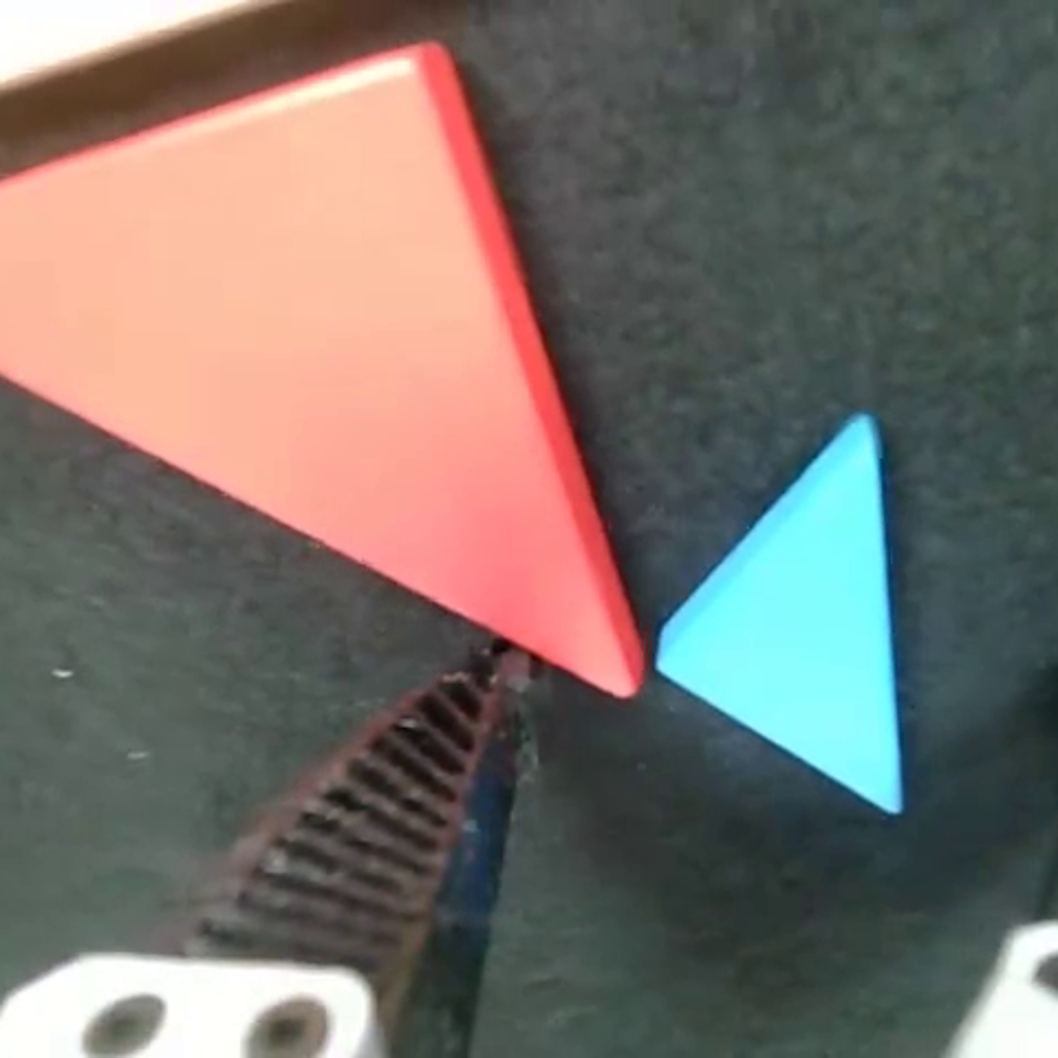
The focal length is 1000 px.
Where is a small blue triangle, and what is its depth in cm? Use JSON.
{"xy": [796, 629], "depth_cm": 12.1}
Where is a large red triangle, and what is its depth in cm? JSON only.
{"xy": [294, 331], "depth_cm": 10.6}
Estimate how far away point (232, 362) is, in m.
0.108
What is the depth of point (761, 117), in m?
0.098
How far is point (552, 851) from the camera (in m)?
0.145
